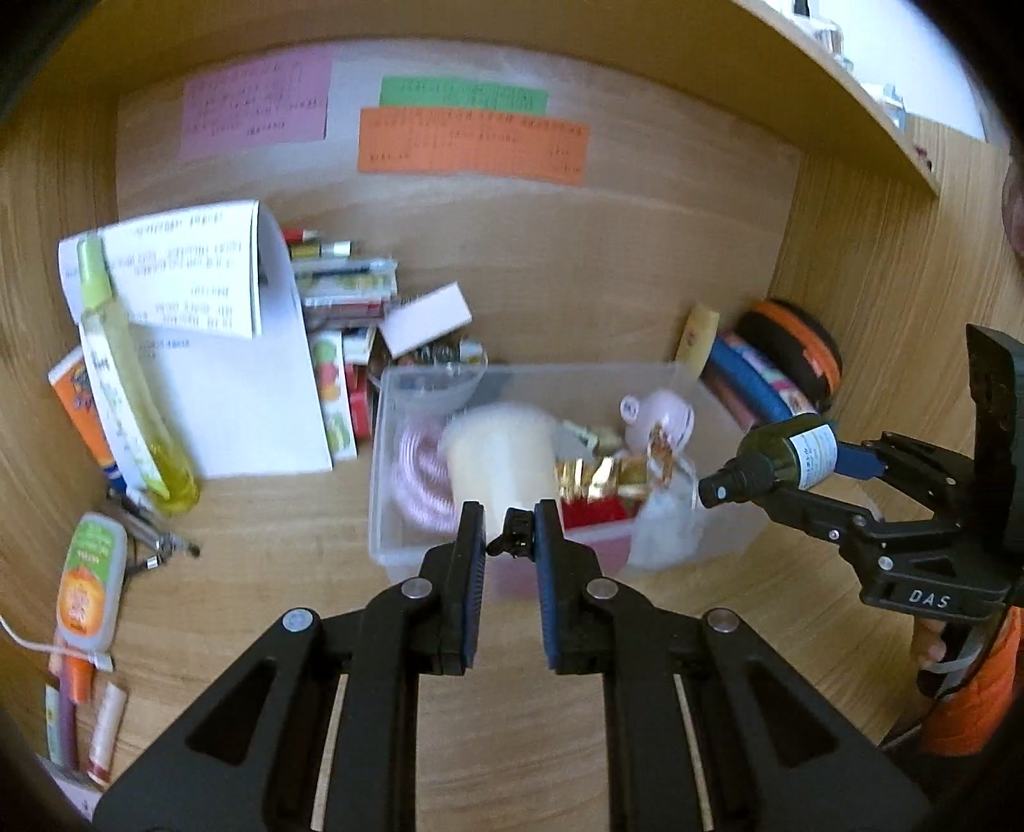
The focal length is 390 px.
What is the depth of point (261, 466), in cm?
27.0
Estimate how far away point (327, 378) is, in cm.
26.2
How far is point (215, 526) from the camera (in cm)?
22.3
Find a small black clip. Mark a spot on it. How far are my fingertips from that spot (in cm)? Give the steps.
Where the fingertips would meet: at (511, 516), depth ≈ 13.1 cm
Small black clip: at (517, 536), depth ≈ 11.6 cm
Ahead = object depth - fingertip depth = 11.6 - 13.1 = -1.5 cm
Right of the fingertips ≈ 0.2 cm
Down from the fingertips ≈ 0.3 cm
Total distance = √(ahead² + right² + down²) = √((-1.5)² + 0.2² + 0.3²) = 1.5 cm
